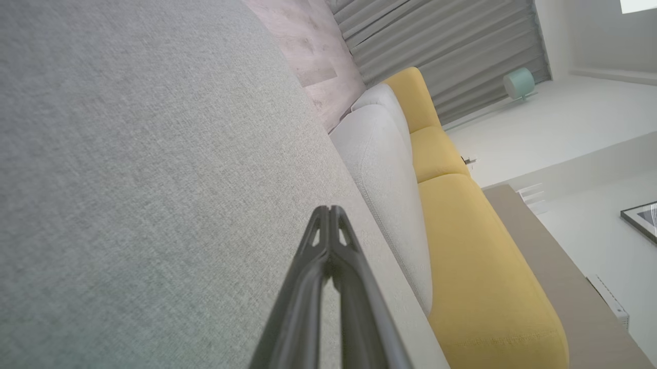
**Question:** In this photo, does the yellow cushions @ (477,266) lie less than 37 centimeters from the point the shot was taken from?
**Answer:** nope

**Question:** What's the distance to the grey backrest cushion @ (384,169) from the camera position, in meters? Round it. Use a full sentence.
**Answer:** The distance between the lens and the grey backrest cushion @ (384,169) is 0.75 meters.

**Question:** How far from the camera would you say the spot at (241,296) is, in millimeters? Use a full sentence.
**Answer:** The z-distance from the camera to the spot at (241,296) is 149 millimeters.

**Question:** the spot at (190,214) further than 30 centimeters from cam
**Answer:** nope

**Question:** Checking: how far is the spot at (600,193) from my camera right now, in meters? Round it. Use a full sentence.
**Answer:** Measured from the camera, the spot at (600,193) is 1.56 meters away.

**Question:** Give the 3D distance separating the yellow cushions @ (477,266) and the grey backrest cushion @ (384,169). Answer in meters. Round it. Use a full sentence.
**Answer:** The Euclidean distance from the yellow cushions @ (477,266) to the grey backrest cushion @ (384,169) measures 0.53 meters.

